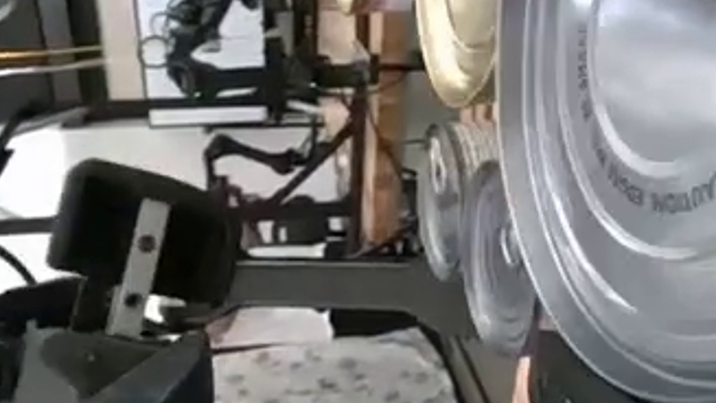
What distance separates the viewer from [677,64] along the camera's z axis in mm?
73

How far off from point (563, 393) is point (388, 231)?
1680mm

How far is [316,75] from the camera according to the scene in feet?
5.50

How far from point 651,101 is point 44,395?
0.636 feet

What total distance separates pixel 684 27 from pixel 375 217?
1.69 metres

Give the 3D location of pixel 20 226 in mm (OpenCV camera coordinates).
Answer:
(-846, 63, 1739)

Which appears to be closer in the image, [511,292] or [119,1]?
[511,292]

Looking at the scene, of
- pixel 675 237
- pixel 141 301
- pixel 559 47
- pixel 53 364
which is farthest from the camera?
pixel 141 301

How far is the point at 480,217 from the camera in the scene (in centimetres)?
32.9

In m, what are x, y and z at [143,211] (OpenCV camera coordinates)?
(-0.075, 0.004, 0.245)

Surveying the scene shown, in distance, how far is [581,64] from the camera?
93mm

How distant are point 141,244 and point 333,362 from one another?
12.407 ft

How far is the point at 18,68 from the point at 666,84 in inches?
173.70

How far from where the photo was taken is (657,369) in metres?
0.08

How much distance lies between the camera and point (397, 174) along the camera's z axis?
167.4 cm

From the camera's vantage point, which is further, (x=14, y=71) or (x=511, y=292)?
(x=14, y=71)

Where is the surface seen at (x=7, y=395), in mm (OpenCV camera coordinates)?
(-122, 67, 236)

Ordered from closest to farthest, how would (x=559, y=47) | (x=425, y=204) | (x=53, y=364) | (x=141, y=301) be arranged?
(x=559, y=47) → (x=53, y=364) → (x=141, y=301) → (x=425, y=204)

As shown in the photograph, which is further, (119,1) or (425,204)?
(119,1)

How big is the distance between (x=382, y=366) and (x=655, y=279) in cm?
389.4

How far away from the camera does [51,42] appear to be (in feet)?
12.94

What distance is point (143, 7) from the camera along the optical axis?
12.595 feet

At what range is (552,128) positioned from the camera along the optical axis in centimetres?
10.1
